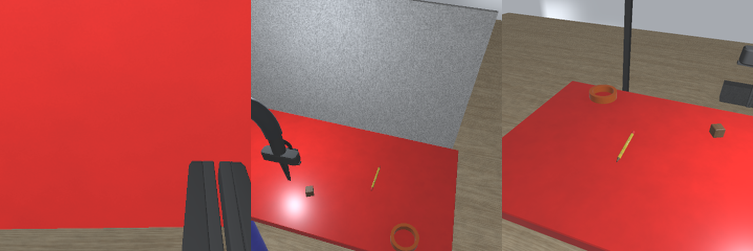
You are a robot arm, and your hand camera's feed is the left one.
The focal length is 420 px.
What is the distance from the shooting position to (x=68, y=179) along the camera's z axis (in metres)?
0.220

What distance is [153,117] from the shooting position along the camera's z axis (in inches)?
7.68

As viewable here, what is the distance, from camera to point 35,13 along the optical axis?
6.65 inches

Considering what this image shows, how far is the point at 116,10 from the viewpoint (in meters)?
0.166

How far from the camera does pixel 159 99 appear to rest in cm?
18.9

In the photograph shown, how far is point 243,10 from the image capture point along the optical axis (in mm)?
163

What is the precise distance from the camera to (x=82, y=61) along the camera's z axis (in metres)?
0.180

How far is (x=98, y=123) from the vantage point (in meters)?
0.199

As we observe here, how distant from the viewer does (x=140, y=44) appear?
0.174 m
